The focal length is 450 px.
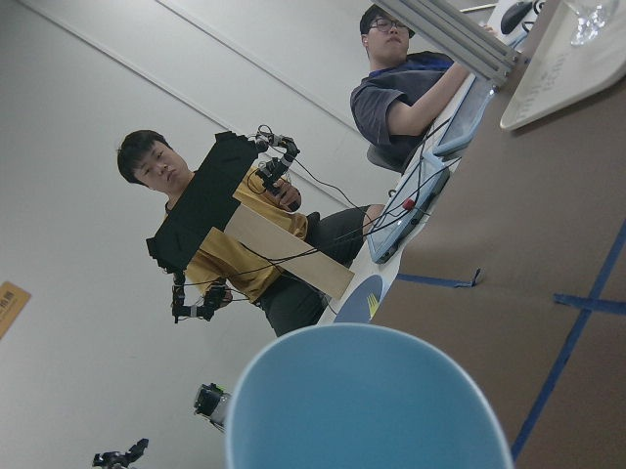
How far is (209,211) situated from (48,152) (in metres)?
1.622

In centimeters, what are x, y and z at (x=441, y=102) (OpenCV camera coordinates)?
(41.1, -43.4, 146.0)

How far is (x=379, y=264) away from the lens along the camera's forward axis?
46.81 inches

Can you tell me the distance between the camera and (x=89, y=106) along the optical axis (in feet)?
8.042

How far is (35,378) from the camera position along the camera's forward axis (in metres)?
2.282

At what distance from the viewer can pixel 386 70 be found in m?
1.714

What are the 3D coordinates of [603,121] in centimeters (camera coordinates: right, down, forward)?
(29.6, -11.8, 46.2)

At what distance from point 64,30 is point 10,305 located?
1488 millimetres

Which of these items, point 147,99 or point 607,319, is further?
point 147,99

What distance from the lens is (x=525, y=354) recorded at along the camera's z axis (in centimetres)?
37.9

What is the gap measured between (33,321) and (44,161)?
0.832m

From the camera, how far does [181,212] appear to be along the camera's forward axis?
1.250 metres

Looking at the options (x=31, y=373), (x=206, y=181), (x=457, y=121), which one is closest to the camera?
(x=457, y=121)

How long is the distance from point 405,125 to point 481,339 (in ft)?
3.938

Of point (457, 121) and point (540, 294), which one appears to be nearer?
point (540, 294)

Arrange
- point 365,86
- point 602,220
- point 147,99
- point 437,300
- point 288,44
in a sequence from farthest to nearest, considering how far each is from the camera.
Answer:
1. point 288,44
2. point 147,99
3. point 365,86
4. point 437,300
5. point 602,220

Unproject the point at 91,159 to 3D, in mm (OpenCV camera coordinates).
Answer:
(-1187, -414, 2430)

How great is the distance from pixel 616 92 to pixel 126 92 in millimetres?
2517

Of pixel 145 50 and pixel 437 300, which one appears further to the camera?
pixel 145 50

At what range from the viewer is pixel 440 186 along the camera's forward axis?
1.075m

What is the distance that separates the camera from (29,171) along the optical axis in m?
2.364

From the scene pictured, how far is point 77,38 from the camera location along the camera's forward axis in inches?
97.15

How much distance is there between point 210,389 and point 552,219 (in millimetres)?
832
